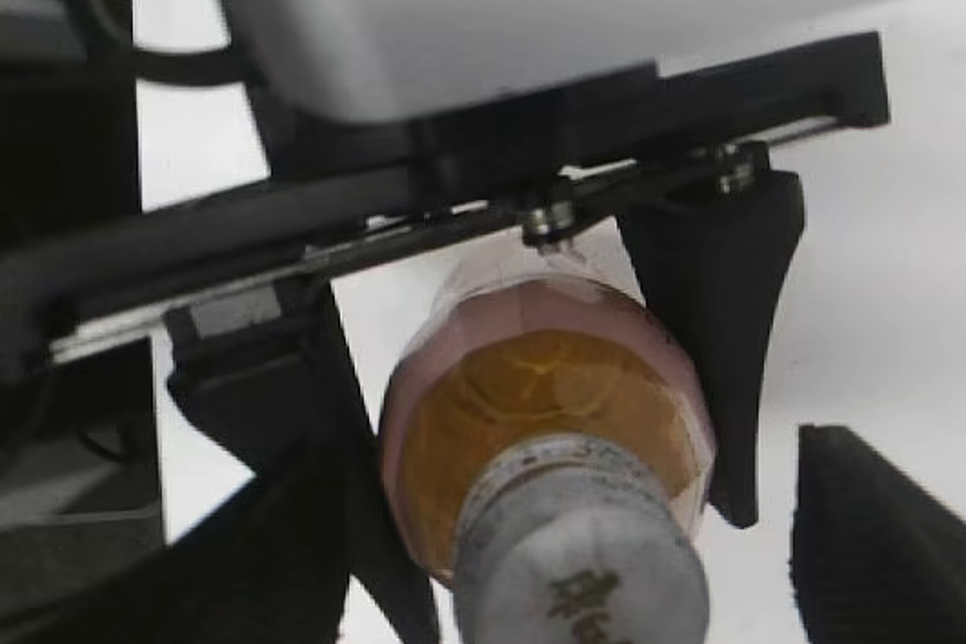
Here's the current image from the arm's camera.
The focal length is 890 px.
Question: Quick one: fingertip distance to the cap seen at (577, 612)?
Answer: 2.3 cm

